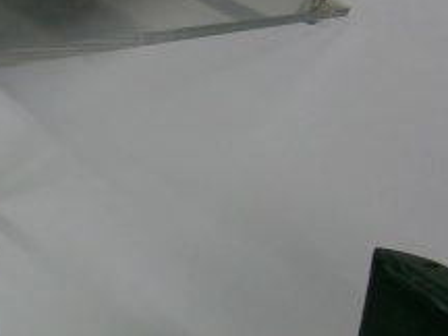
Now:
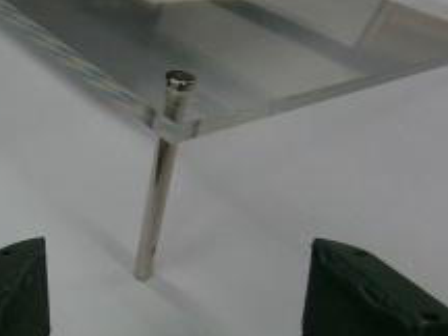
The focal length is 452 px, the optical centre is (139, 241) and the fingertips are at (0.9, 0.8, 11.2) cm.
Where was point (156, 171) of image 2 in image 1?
out of view
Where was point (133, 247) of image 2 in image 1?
out of view
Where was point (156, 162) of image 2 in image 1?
out of view
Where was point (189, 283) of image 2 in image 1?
[21, 215]
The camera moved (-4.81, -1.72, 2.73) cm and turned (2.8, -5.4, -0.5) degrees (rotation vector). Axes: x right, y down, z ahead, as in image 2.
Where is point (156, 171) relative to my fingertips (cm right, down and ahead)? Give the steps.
Same point in image 1: out of view, so can't triangulate
Estimated depth ≈ 12.9 cm
Right of the camera = (x − centre x) × depth / focal length = (156 − 139) × 12.9 / 452 = 0.5 cm
Down from the camera = (y − centre y) × depth / focal length = (171 − 241) × 12.9 / 452 = -2.0 cm
Offset = (right, down, depth) − fingertips = (0.5, -2.0, 12.9) − (0.9, 0.8, 11.2) = (-0.4, -2.8, 1.7) cm
If I closed now, would that point be between the fingertips? no
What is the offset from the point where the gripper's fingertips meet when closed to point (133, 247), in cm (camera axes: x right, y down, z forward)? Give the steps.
Same point in image 1: out of view, so can't triangulate
Estimated depth ≈ 16.2 cm
Right of the camera = (x − centre x) × depth / focal length = (133 − 139) × 16.2 / 452 = -0.2 cm
Down from the camera = (y − centre y) × depth / focal length = (247 − 241) × 16.2 / 452 = 0.2 cm
Offset = (right, down, depth) − fingertips = (-0.2, 0.2, 16.2) − (0.9, 0.8, 11.2) = (-1.1, -0.6, 5.0) cm
If I closed now, would that point be between the fingertips? no
